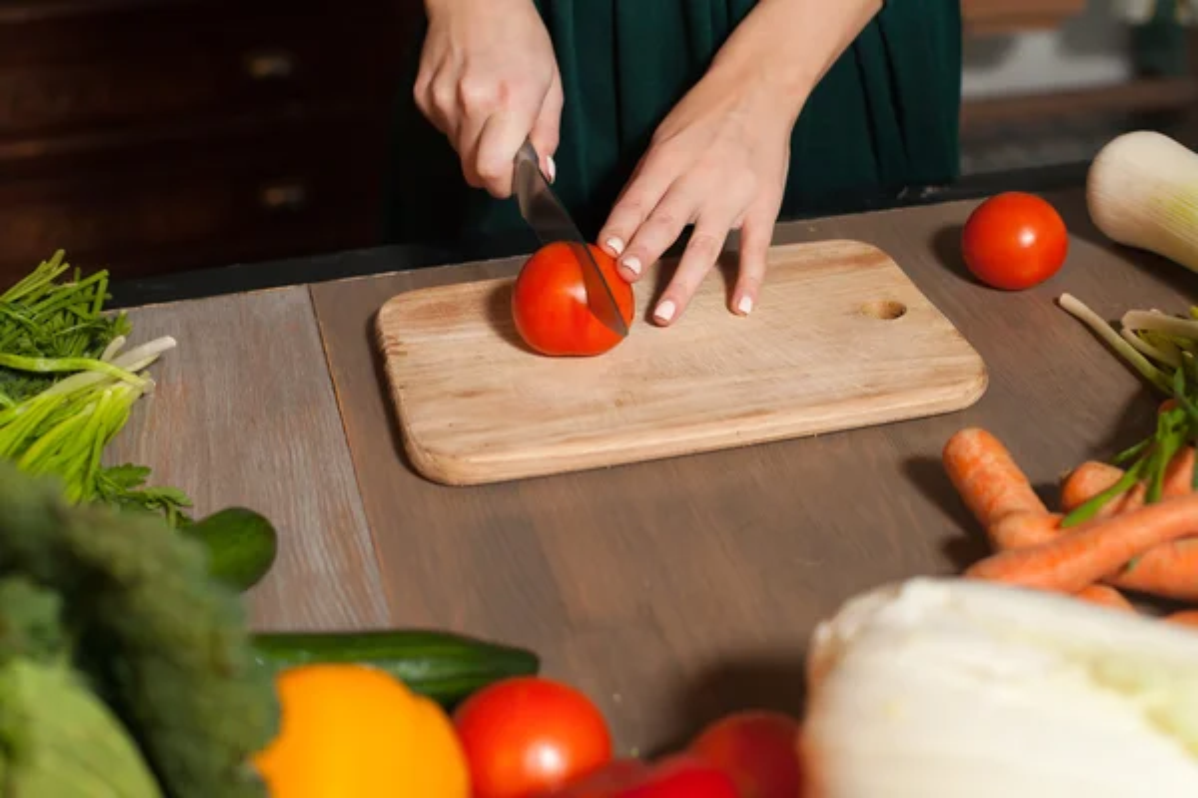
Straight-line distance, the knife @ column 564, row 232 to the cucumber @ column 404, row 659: 0.4 metres.
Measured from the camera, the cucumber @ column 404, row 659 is 1.0 metres away.
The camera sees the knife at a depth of 1.2 metres.
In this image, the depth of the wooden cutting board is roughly 1.2 metres.
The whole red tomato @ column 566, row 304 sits 1.2 metres from the camera.
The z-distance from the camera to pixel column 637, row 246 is 1.2 metres.
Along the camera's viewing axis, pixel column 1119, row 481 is 1.1 metres out.
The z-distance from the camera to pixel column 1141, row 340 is 1.2 metres.
